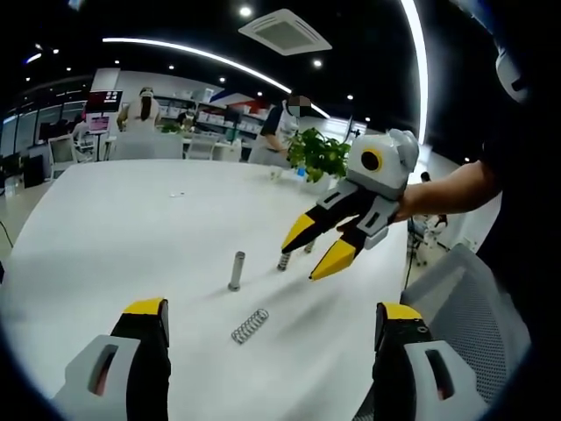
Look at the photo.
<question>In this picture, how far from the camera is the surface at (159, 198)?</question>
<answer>Depth: 0.424 m.</answer>
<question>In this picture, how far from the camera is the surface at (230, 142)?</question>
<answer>Depth: 3.872 m.</answer>
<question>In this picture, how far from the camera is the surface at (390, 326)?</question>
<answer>Depth: 0.068 m.</answer>
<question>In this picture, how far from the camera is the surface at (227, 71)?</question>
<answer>Depth: 3.893 m.</answer>
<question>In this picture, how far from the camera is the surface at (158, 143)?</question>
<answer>Depth: 0.898 m.</answer>
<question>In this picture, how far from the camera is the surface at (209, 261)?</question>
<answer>Depth: 0.270 m.</answer>
